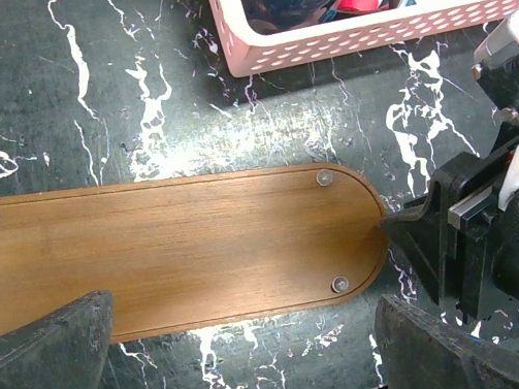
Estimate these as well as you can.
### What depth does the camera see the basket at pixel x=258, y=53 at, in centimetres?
26.0

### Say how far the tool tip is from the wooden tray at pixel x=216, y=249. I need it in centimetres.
15.1

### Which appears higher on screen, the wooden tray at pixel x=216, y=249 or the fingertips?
the wooden tray at pixel x=216, y=249

